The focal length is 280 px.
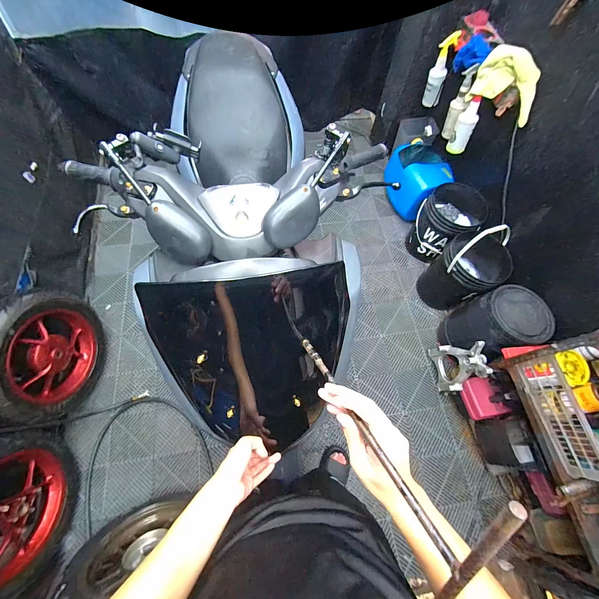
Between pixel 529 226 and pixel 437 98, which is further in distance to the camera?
pixel 437 98

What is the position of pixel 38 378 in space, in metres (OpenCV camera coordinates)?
(-1.002, 0.305, 1.072)

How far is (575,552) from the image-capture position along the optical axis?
3.150ft

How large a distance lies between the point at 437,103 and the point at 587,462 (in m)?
1.708

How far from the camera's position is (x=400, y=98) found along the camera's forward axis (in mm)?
1662

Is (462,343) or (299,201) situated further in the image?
(462,343)

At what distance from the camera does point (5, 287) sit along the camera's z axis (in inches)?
42.24

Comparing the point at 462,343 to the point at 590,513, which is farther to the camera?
the point at 462,343

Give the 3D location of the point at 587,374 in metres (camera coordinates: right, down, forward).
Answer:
(0.925, 0.240, 0.895)

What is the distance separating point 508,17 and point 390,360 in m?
1.602

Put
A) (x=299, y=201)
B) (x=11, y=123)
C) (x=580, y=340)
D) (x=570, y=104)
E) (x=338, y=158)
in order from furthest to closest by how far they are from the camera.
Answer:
(x=11, y=123)
(x=570, y=104)
(x=580, y=340)
(x=338, y=158)
(x=299, y=201)

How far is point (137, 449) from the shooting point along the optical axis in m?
1.263

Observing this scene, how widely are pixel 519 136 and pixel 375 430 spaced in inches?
58.33

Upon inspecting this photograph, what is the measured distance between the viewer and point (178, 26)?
1.609m

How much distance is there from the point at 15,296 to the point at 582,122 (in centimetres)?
213.7

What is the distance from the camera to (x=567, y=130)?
1.048 metres

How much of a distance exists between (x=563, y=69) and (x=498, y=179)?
403 mm

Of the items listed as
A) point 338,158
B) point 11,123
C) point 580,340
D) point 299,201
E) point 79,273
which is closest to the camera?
point 299,201

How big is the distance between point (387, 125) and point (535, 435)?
1845mm

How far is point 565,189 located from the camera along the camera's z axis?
1.092 meters

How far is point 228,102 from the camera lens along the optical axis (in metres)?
1.018

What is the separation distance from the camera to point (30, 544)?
101.5 centimetres

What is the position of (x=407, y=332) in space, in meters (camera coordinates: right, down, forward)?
(0.589, 0.180, 1.522)
